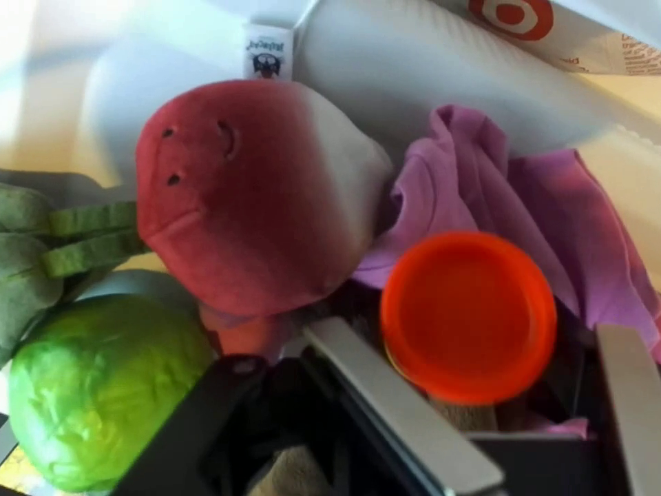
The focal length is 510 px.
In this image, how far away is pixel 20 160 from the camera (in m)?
0.211

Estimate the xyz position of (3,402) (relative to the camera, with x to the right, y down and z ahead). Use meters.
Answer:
(-0.177, 0.084, 0.281)

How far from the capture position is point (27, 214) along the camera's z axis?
17.8 centimetres

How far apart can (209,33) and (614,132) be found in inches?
5.78

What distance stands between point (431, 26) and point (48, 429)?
0.193 metres

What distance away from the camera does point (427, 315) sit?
0.128m

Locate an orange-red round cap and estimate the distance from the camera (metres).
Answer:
(469, 317), 0.127 metres

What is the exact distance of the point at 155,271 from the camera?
22.3 cm

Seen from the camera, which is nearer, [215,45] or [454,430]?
[454,430]

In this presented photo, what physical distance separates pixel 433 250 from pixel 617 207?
10.4 cm

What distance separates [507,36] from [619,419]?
24.8 centimetres

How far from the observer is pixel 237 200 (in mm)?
136

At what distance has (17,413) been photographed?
0.624ft

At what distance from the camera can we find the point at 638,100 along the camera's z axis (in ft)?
1.023

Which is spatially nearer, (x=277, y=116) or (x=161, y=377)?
(x=277, y=116)

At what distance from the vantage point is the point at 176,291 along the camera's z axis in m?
0.223

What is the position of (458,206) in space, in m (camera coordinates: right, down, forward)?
(0.037, -0.012, 0.146)

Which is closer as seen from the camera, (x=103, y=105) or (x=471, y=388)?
(x=471, y=388)

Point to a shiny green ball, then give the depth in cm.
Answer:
(105,393), 18.1 cm
